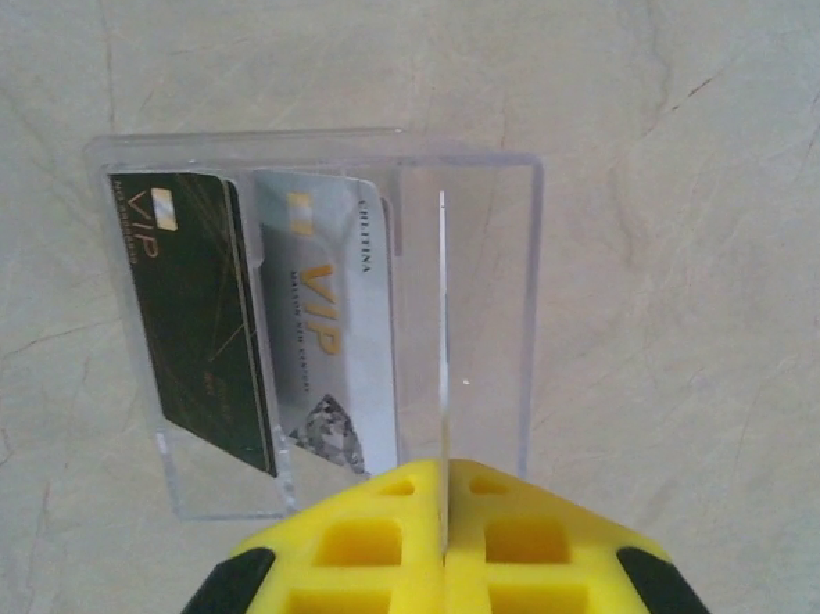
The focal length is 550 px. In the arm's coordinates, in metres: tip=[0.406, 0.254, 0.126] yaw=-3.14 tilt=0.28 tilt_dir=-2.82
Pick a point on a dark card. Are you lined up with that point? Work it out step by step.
Dark card: at (200, 326)
Spot straight below the gripper: (382, 340)
Error right in the picture ≈ -0.046 m
Error up in the picture ≈ 0.005 m
Picture right, in the arm's axes = (cos(yaw), sin(yaw)) = (cos(-3.14), sin(-3.14)) = (-1.000, -0.002)
Picture up, in the arm's axes = (-sin(yaw), cos(yaw)) = (0.002, -1.000)
Move = error right · picture right + error up · picture up = -0.046 · (-1.000, -0.002) + 0.005 · (0.002, -1.000) = (0.046, -0.005) m
New position = tip + move = (0.406, 0.254) + (0.046, -0.005) = (0.452, 0.249) m
Distance to move = √(0.046² + (-0.005)²) = 0.046 m
Lined up (within 0.02 m)? 0.046 ≥ 0.02, so no
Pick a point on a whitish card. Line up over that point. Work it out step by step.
Whitish card: at (330, 347)
Spot straight below the gripper: (382, 340)
Error right in the picture ≈ -0.013 m
Error up in the picture ≈ -0.004 m
Picture right, in the arm's axes = (cos(yaw), sin(yaw)) = (cos(-3.14), sin(-3.14)) = (-1.000, -0.002)
Picture up, in the arm's axes = (-sin(yaw), cos(yaw)) = (0.002, -1.000)
Move = error right · picture right + error up · picture up = -0.013 · (-1.000, -0.002) + (-0.004) · (0.002, -1.000) = (0.013, 0.004) m
New position = tip + move = (0.406, 0.254) + (0.013, 0.004) = (0.419, 0.258) m
Distance to move = √(0.013² + 0.004²) = 0.014 m
Lined up already (within 0.02 m)? 0.014 < 0.02, so yes
